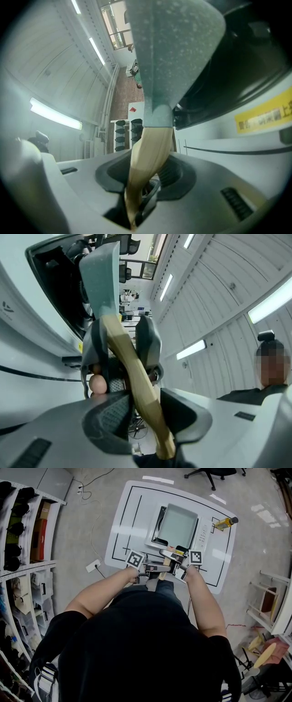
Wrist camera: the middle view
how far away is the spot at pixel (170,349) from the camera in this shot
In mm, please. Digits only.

3564

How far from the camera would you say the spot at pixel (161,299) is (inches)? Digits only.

128.7

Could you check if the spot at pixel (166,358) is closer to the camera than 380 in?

Yes

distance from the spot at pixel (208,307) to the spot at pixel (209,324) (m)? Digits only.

0.425

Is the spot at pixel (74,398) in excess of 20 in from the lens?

No

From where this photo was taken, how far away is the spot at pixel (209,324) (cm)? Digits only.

174.2

